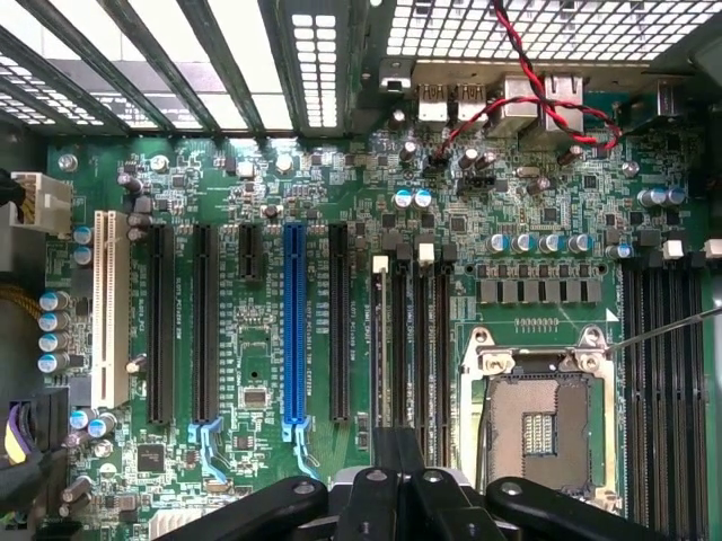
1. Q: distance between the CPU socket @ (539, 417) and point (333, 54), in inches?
The distance from the CPU socket @ (539, 417) to point (333, 54) is 7.2 in.
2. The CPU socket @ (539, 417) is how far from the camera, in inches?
The CPU socket @ (539, 417) is at a depth of 8.4 in.
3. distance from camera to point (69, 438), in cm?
Point (69, 438) has a depth from the camera of 19.2 cm.
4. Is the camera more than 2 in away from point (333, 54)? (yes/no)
Yes
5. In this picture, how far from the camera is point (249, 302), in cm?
Point (249, 302) sits 20.9 cm from the camera.
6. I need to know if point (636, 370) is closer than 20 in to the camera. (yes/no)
Yes
